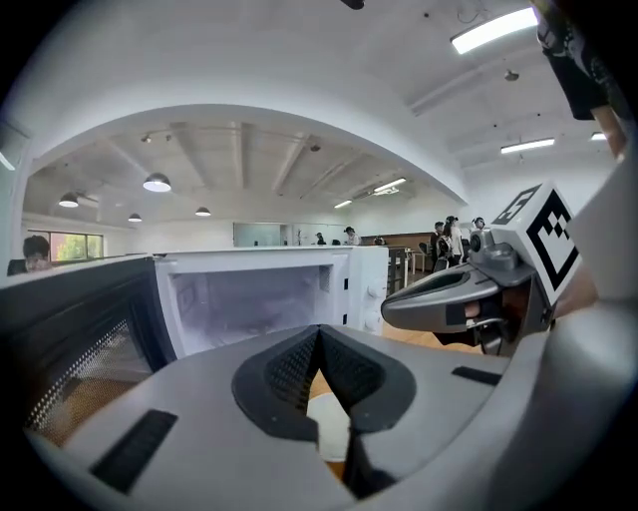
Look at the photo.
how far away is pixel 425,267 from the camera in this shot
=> 4.38 metres.
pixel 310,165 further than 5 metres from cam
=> No.
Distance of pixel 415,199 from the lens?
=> 4.39 metres.
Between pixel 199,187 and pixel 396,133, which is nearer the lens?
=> Pixel 396,133.
